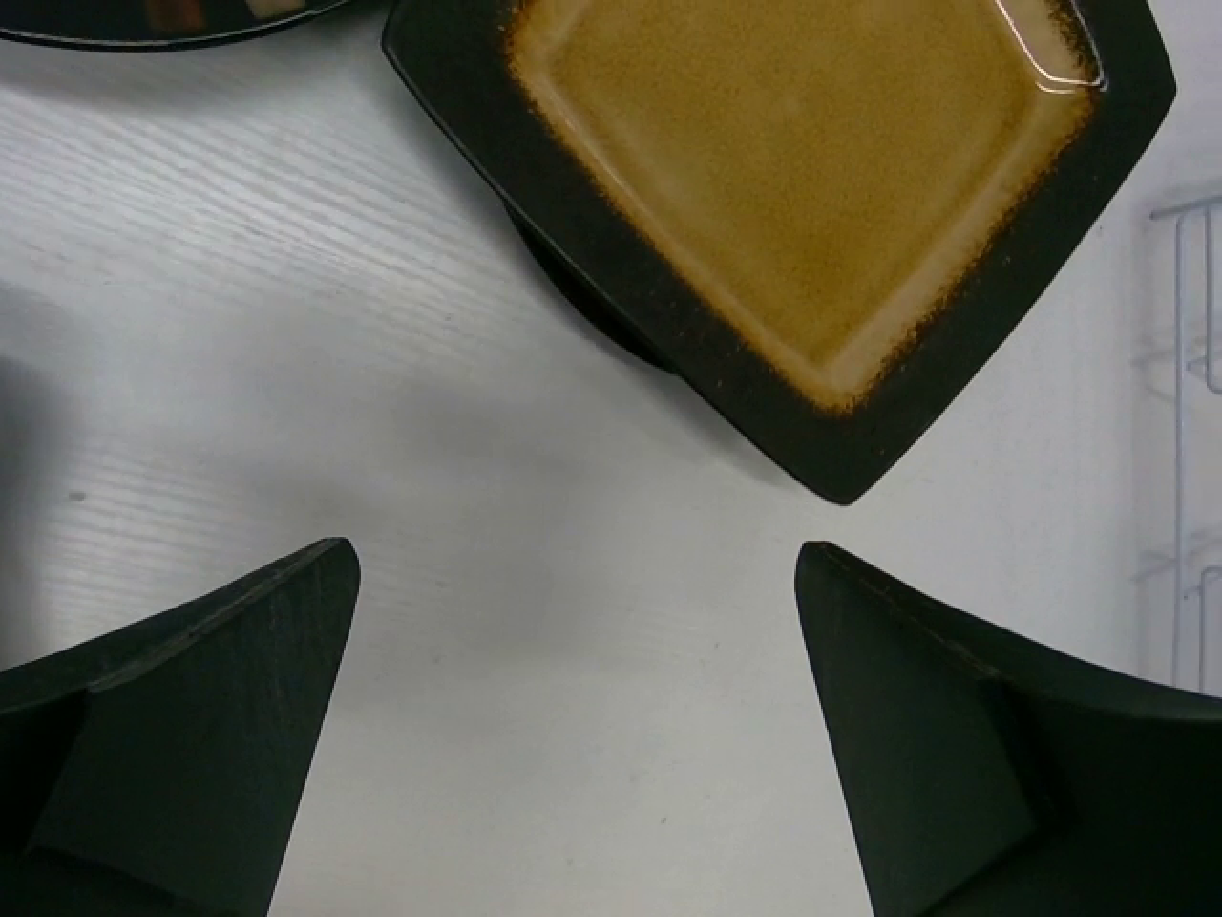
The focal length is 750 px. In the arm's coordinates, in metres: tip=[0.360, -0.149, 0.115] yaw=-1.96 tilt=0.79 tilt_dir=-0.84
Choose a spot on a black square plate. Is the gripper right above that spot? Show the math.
Black square plate: pixel (447, 46)
Going straight down, the gripper lands at: (466, 471)
Offset right in the picture ≈ -0.009 m
Offset up in the picture ≈ 0.112 m
Picture right, in the arm's axes = (cos(yaw), sin(yaw)) = (cos(-1.96), sin(-1.96)) = (-0.379, -0.925)
Picture up, in the arm's axes = (-sin(yaw), cos(yaw)) = (0.925, -0.379)
Move = offset right × picture right + offset up × picture up = -0.009 × (-0.379, -0.925) + 0.112 × (0.925, -0.379) = (0.107, -0.034) m
Target = tip + move = (0.360, -0.149) + (0.107, -0.034) = (0.467, -0.183) m
Length of the move = √(0.107² + (-0.034)²) = 0.112 m
Lined up (within 0.02 m)? 0.112 ≥ 0.02, so no
